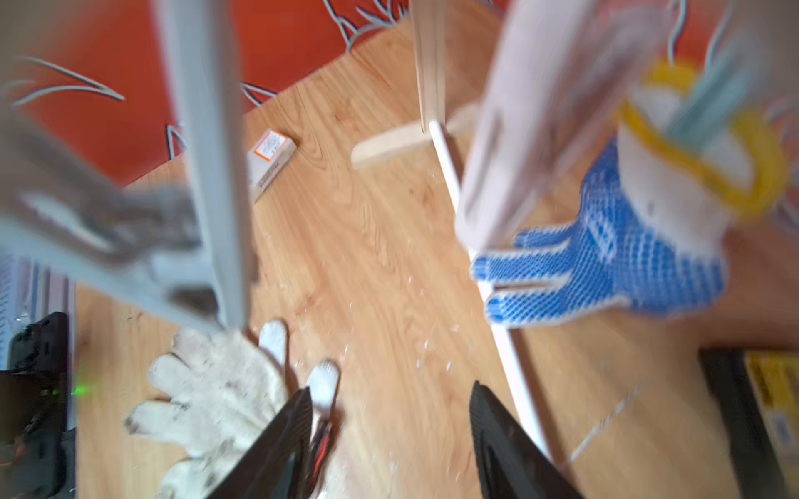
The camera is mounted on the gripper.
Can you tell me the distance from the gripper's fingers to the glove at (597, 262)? roughly 15 centimeters
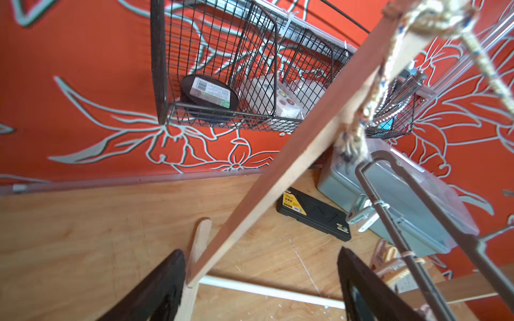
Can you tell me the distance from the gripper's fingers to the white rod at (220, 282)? roughly 33 centimeters
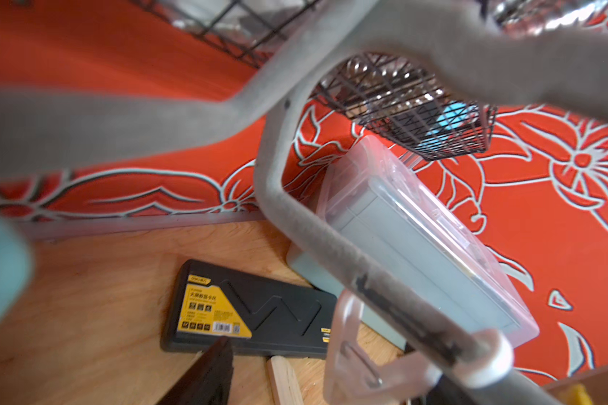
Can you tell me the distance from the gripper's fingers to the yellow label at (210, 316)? roughly 21 centimeters
